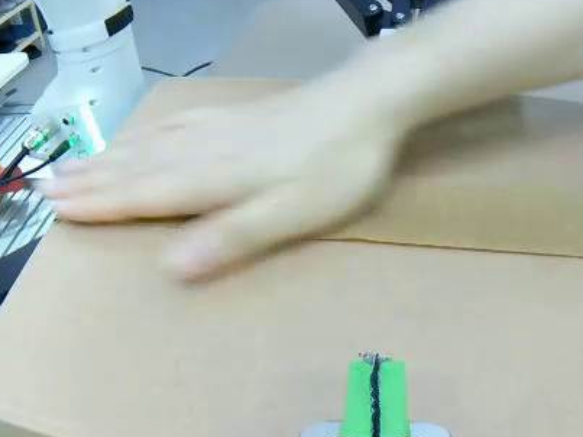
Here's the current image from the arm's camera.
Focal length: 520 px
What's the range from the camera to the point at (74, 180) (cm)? Maybe 24.5 centimetres.
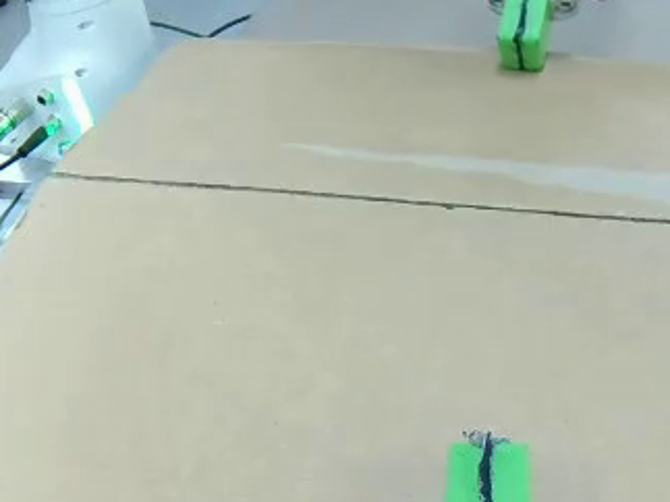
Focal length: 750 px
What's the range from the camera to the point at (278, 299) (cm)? Maybe 20.1 centimetres.
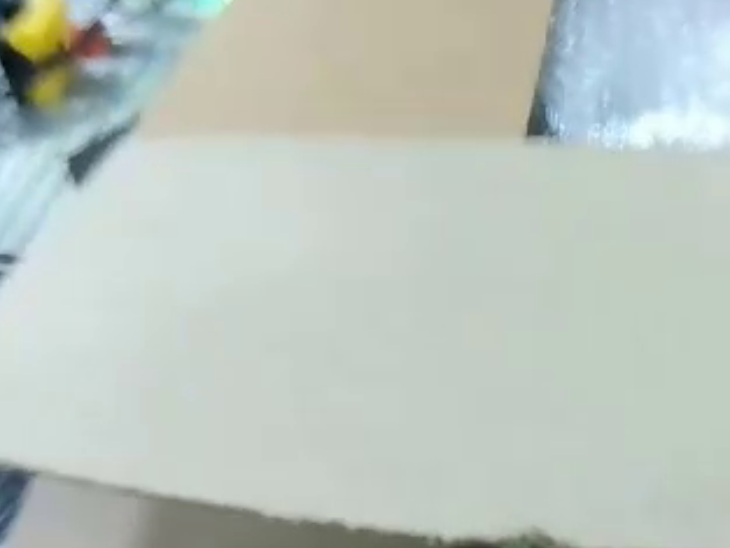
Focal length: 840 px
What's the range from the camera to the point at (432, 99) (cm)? Maybe 24.1 centimetres.
